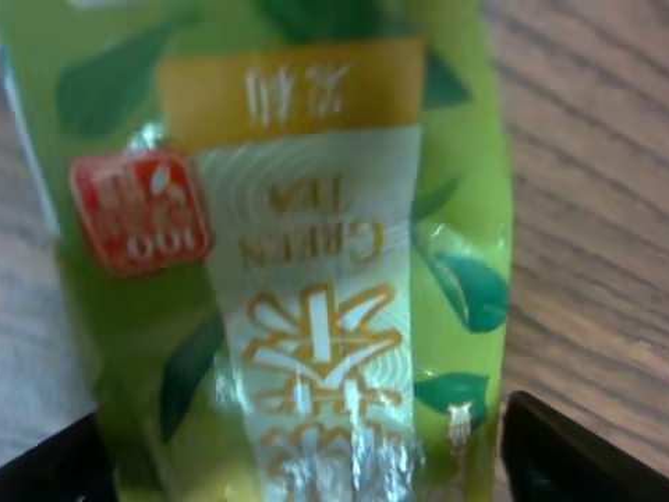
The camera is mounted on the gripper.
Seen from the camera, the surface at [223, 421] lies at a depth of 7 centimetres.
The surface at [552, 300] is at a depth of 11 centimetres.
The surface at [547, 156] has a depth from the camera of 10 centimetres.
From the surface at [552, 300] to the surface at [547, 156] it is 4 centimetres.
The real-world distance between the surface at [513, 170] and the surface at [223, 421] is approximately 8 centimetres.
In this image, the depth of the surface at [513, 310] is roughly 11 centimetres.
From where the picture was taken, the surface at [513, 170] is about 10 centimetres away.
